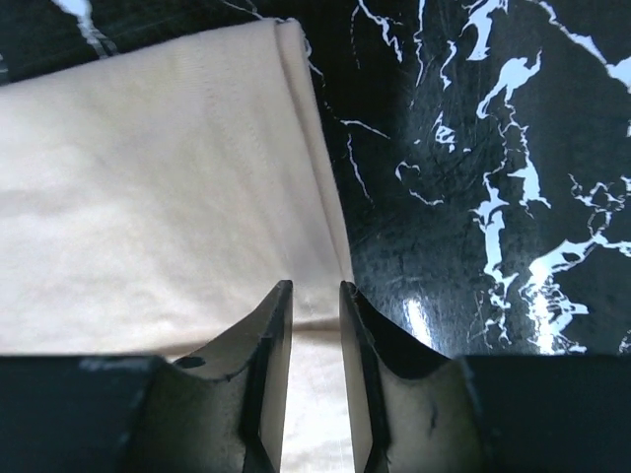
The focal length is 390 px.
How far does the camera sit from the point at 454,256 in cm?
15.5

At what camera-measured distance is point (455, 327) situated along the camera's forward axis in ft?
0.574

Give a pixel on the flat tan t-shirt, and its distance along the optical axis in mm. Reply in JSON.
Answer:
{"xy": [148, 197], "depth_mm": 140}

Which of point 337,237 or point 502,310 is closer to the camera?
point 337,237

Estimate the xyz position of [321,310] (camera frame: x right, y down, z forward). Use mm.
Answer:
(1, 30, 165)

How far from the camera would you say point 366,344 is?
0.087m

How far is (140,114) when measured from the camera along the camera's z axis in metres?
0.124

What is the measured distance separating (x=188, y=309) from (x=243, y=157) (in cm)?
7.3

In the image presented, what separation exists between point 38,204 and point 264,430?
0.121m

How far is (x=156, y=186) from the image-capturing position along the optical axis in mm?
137

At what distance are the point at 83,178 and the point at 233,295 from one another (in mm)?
70

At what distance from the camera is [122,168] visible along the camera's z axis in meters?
0.133

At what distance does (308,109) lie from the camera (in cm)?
12.3

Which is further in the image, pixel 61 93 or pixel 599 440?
pixel 61 93

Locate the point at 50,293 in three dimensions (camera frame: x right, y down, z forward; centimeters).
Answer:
(-11.4, 2.2, 16.2)

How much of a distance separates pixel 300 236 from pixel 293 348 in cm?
5.9

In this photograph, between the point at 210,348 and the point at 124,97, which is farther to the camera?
the point at 124,97

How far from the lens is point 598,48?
11.5cm
